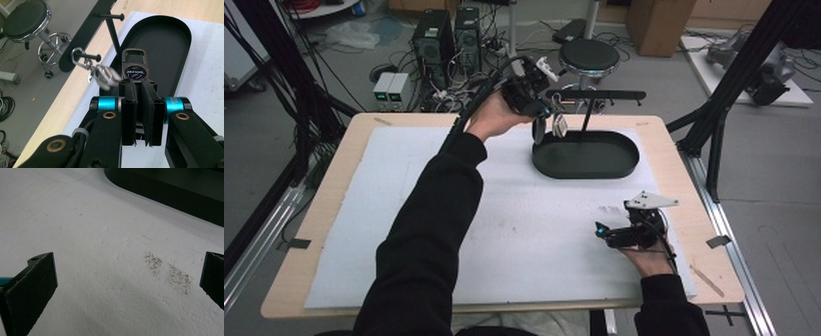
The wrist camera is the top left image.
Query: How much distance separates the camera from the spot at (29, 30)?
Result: About 0.898 m from the camera.
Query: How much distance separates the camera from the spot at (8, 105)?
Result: About 1.271 m from the camera.
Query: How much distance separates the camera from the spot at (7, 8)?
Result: About 2.045 m from the camera.
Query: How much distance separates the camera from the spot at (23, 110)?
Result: About 1.225 m from the camera.
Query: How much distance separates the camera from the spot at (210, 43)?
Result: About 0.339 m from the camera.
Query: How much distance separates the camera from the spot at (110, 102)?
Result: About 0.086 m from the camera.
